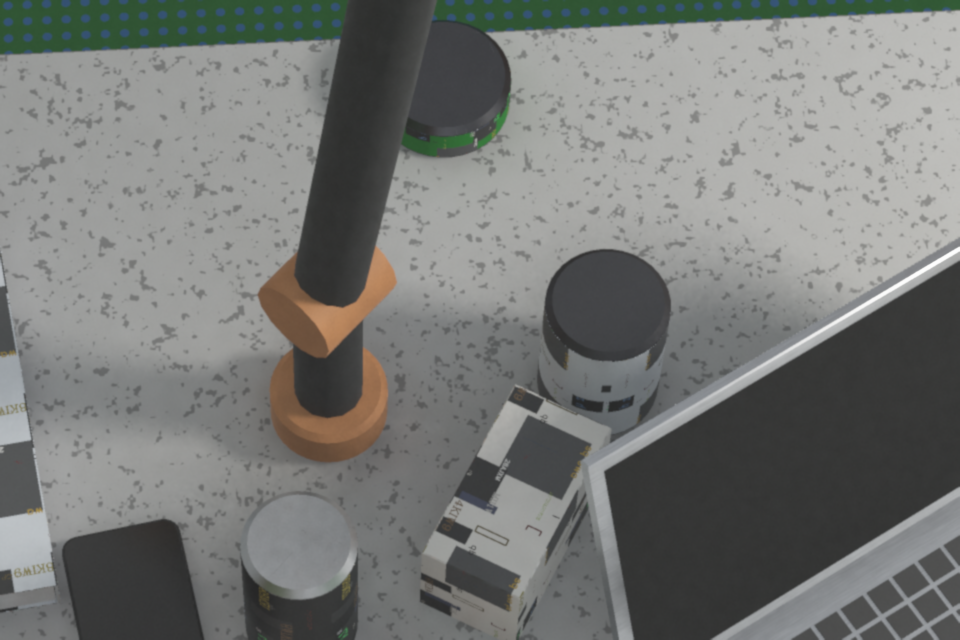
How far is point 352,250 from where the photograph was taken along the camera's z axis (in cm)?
195.5

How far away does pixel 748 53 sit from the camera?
7.624 ft

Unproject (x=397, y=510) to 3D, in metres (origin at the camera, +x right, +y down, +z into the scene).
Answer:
(-0.049, 0.114, 2.170)

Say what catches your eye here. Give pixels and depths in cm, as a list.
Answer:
- can [604, 337]: 210.4 cm

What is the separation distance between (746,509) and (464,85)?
367 millimetres

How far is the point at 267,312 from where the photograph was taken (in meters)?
2.06

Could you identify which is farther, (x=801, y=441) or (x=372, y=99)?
(x=801, y=441)

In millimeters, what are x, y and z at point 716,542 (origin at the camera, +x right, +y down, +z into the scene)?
(134, 127, 2059)

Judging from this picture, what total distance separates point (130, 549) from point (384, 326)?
215 mm

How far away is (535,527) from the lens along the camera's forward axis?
2.09m

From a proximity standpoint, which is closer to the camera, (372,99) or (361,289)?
(372,99)

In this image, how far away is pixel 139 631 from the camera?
2120 millimetres

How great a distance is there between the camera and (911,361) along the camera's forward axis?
2058 mm

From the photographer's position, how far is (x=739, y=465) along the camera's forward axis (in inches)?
79.77

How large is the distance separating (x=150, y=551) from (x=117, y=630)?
5.3 centimetres

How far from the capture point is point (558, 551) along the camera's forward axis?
2.13 metres

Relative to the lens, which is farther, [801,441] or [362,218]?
[801,441]

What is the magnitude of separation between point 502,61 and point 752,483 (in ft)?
1.22
